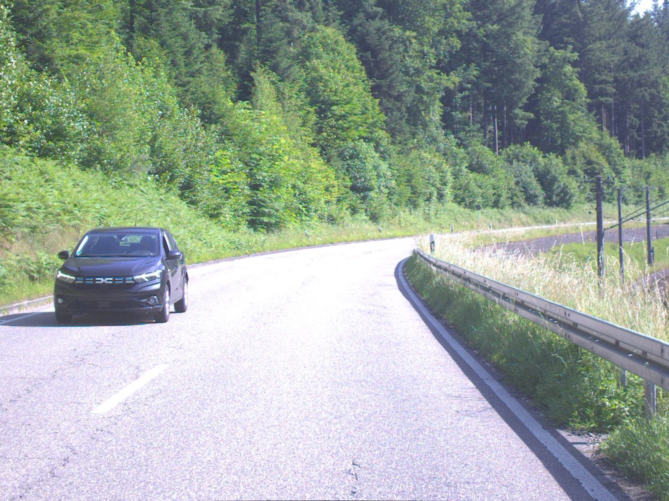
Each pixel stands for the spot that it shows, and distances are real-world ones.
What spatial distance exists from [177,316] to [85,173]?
71.6 ft

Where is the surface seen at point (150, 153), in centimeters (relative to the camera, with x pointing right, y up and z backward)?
(-781, 411, -6068)

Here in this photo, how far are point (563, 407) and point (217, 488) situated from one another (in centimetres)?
392

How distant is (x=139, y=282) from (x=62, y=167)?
57.2 ft

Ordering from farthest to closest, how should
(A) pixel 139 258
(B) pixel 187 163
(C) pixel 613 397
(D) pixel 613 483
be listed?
1. (B) pixel 187 163
2. (A) pixel 139 258
3. (C) pixel 613 397
4. (D) pixel 613 483

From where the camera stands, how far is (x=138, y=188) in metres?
53.9

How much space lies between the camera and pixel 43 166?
39.0 meters

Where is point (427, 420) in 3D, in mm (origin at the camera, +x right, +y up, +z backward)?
(741, -1347, -11427)

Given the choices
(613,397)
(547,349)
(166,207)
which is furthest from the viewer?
(166,207)

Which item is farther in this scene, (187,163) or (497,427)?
(187,163)

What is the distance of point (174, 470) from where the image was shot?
8.95 m

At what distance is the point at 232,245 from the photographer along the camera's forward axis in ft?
200

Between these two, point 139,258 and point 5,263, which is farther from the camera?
point 5,263

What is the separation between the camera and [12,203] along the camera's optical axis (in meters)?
30.4

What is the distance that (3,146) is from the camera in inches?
1421

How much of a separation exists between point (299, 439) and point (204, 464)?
1.28 m

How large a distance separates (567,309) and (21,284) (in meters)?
13.9

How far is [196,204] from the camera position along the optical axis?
6404cm

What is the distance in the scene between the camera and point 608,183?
2585 inches

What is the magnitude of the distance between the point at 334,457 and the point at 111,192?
36583 millimetres

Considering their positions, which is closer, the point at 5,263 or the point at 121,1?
the point at 5,263

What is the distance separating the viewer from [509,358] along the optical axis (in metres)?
15.6

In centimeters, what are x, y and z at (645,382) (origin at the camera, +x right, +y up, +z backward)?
(240, -101, -1107)
